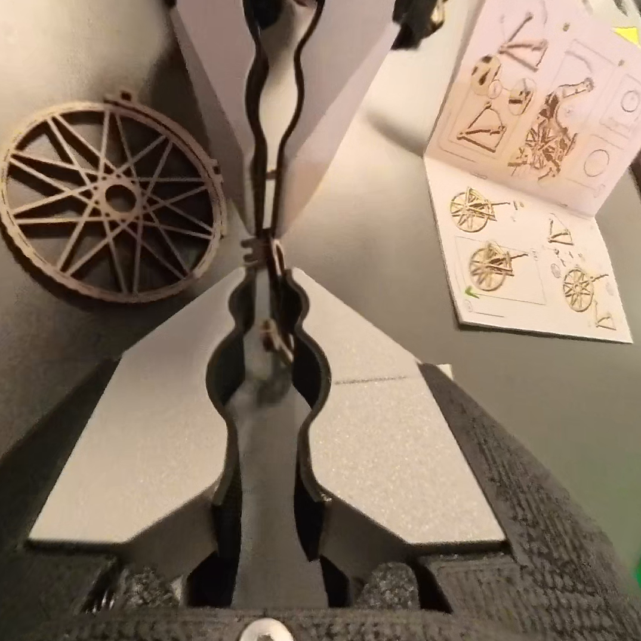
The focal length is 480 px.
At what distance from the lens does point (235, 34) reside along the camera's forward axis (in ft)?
0.41

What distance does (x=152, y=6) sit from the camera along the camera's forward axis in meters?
0.17

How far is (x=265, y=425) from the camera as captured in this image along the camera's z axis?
0.15m

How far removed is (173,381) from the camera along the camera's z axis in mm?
89

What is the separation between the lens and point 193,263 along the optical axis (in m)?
0.15

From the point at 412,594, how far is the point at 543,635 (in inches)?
0.57

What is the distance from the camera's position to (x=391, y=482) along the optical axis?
7.4cm

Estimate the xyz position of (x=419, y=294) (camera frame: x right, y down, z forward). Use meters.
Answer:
(0.040, -0.011, 0.214)

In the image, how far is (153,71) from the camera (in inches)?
6.44

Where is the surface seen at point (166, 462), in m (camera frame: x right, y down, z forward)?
(-0.025, 0.022, 0.073)

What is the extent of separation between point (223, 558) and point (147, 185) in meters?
0.11

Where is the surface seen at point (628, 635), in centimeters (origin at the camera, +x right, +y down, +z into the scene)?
(3.4, 3.6, 5.9)

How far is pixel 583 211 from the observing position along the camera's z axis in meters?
0.34

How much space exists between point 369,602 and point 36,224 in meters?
0.12

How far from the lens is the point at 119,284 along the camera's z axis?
134mm
